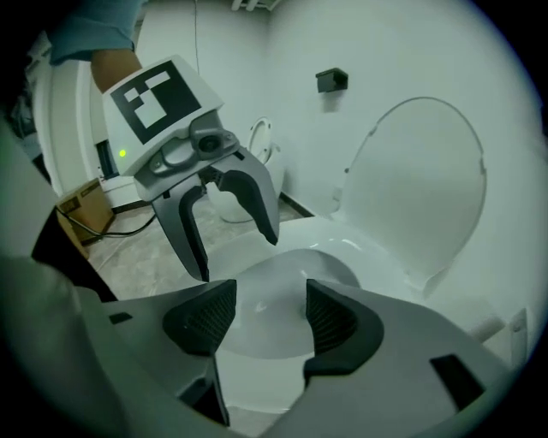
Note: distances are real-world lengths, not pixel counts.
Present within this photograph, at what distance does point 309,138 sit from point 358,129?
15.92 inches

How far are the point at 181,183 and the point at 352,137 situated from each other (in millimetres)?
844

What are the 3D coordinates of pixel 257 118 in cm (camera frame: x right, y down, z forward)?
(-17.9, -118.9, 132.4)

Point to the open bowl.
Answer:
(282, 269)

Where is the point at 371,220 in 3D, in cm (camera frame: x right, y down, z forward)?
(29.3, 0.7, 33.1)

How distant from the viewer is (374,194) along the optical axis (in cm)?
32.2

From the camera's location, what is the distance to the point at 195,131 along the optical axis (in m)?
0.095

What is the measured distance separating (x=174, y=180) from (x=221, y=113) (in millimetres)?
1605

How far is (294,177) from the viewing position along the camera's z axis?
1197 millimetres

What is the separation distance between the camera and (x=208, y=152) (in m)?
0.110

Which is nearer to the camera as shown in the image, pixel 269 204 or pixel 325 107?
pixel 269 204

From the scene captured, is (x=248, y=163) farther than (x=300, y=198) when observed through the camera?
No

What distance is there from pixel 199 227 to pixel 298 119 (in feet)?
3.966

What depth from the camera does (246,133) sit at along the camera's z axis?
1371 millimetres

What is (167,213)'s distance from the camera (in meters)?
0.104

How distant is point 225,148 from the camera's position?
12.1 centimetres

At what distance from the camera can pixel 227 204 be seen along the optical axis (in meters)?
0.923
